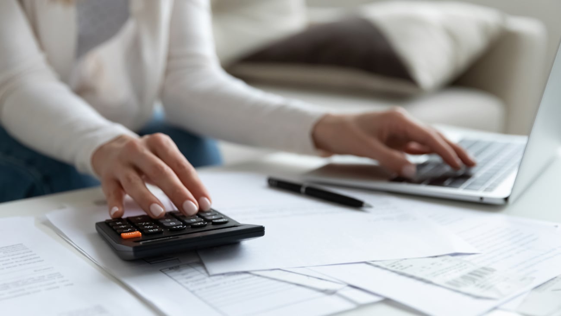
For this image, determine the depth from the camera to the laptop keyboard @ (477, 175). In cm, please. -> 90.1 centimeters.
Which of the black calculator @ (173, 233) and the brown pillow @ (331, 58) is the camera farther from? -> The brown pillow.
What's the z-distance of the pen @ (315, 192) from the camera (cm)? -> 84.0 centimeters.
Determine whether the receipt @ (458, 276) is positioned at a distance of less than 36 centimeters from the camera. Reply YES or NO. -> NO.
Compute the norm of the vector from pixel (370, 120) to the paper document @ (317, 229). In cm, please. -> 23.8 centimeters.
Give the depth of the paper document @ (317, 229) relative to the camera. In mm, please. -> 741 millimeters.
